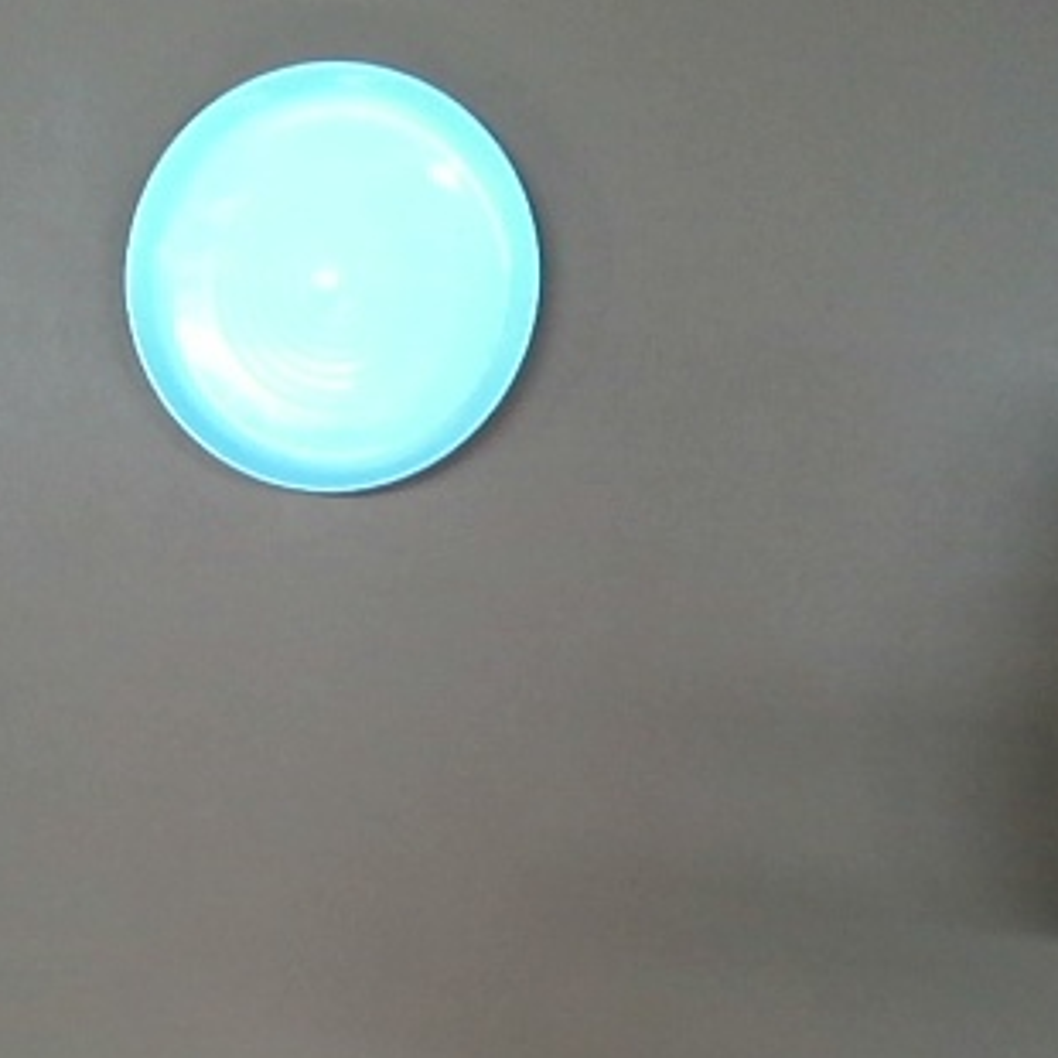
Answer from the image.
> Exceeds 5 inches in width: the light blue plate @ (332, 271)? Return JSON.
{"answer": true}
